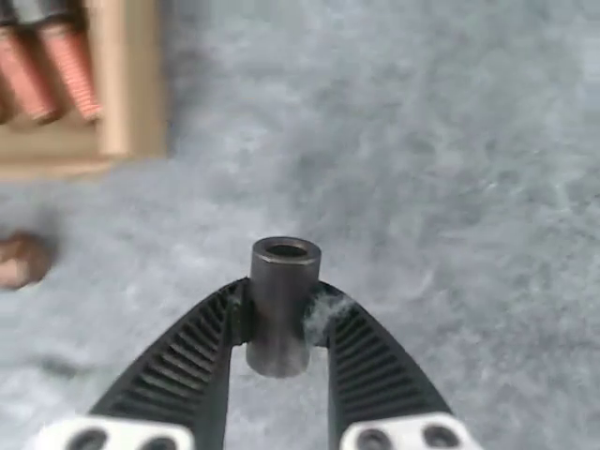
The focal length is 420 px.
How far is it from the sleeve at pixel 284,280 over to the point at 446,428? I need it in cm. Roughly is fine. 5 centimeters.
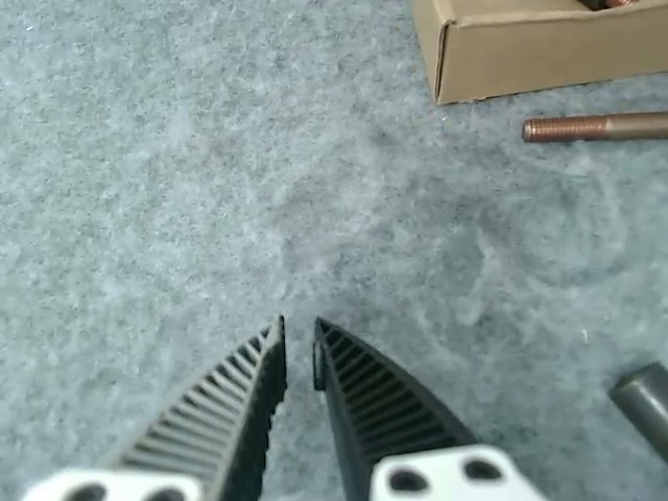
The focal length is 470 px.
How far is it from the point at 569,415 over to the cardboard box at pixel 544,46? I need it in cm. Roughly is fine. 13 centimeters.
